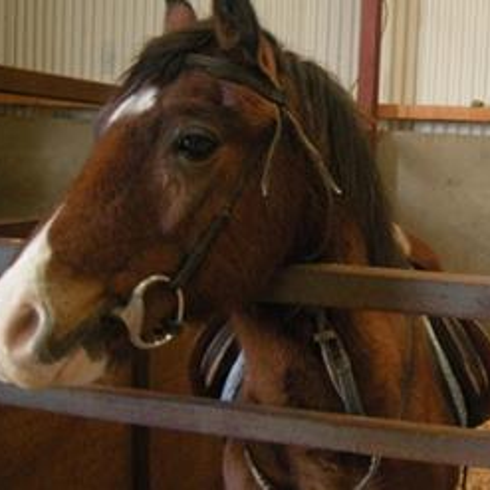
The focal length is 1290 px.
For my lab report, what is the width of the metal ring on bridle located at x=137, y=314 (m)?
I'd say 0.078 m.

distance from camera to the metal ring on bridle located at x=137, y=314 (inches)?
I'd estimate 60.6 in.

